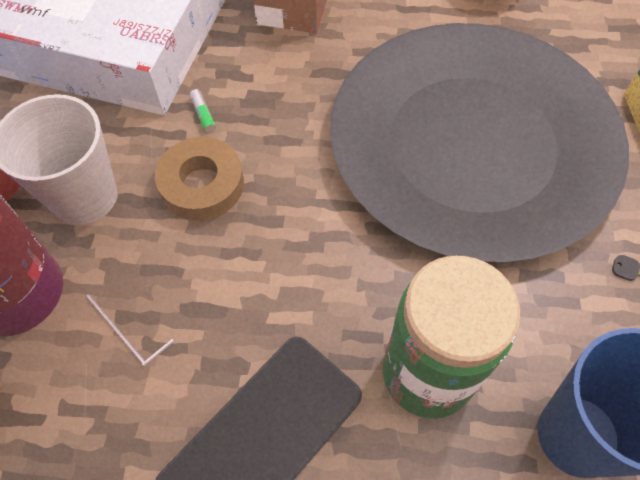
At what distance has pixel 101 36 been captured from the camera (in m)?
0.54

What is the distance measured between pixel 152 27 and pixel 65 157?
135mm

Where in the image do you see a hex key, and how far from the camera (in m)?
(123, 337), 0.472 m

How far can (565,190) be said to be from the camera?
52.3 cm

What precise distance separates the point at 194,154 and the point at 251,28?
172mm

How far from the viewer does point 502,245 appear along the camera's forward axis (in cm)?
49.1

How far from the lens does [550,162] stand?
0.54 m

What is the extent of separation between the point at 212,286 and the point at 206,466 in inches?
5.35

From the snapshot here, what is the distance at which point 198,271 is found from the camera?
0.50 m

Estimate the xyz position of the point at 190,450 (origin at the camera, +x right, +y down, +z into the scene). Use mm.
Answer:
(-88, 143, 428)

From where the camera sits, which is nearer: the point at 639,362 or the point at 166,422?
the point at 639,362

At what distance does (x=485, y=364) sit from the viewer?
0.34 m

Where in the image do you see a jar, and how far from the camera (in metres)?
(449,335), 0.336 metres

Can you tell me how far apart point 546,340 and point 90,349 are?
34.1cm

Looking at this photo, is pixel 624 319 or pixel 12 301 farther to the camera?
pixel 624 319

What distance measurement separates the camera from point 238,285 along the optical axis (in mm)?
494

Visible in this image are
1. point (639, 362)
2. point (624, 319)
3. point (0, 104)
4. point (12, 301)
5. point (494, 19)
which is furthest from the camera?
point (494, 19)

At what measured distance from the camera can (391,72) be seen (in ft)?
1.90

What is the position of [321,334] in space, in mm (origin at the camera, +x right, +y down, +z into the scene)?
(1, 71, 475)
